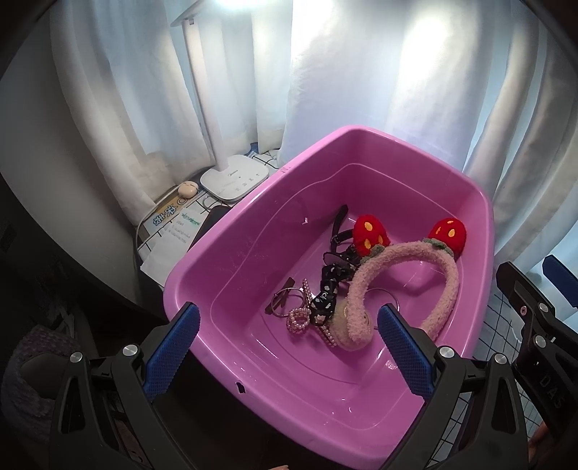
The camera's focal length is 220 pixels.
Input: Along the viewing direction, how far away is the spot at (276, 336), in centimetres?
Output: approx. 31.3 cm
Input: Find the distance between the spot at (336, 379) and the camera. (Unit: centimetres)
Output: approx. 27.2 cm
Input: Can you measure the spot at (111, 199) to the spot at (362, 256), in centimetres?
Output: approx. 54.9 cm
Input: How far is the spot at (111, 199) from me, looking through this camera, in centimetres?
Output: approx. 39.5 cm
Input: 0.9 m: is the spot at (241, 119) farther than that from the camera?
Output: nope
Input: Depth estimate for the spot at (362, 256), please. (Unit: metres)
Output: approx. 0.305 m
